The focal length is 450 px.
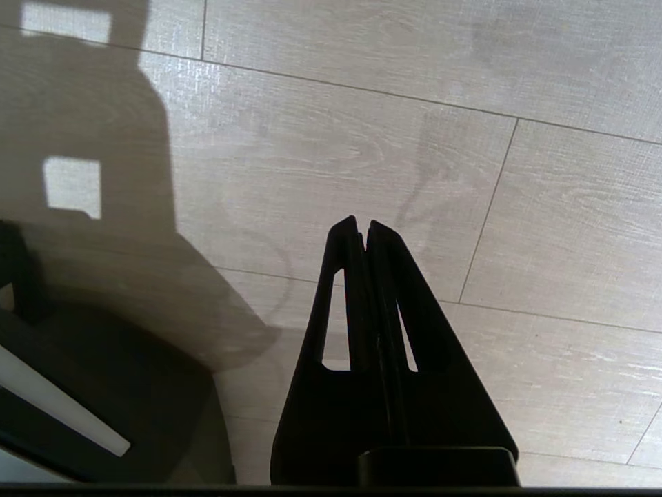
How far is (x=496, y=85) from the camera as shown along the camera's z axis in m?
0.39

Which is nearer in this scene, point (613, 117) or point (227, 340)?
point (613, 117)

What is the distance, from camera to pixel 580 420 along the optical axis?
53.7cm

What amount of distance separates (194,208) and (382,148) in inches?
7.53

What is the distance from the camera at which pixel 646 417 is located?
0.54 metres

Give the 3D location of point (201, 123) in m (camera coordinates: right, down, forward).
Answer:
(-0.118, -0.115, 0.405)

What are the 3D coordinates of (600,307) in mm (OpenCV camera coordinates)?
(294, 64, 481)

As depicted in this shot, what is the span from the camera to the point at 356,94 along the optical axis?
397mm

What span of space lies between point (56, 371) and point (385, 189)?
0.30 meters

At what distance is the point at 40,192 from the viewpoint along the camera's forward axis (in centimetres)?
42.9

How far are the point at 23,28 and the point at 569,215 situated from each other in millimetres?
528

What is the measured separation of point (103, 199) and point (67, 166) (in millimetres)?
43

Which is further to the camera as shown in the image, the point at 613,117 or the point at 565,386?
the point at 565,386

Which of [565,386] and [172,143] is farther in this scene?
[565,386]

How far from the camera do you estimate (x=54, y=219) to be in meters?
0.44

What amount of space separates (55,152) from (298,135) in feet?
0.76

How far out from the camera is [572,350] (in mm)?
501

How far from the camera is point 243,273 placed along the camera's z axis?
1.521 ft

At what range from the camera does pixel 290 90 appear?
1.297ft

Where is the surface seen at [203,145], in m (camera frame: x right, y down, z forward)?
(-0.120, -0.096, 0.414)

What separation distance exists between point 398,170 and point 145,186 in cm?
24.4
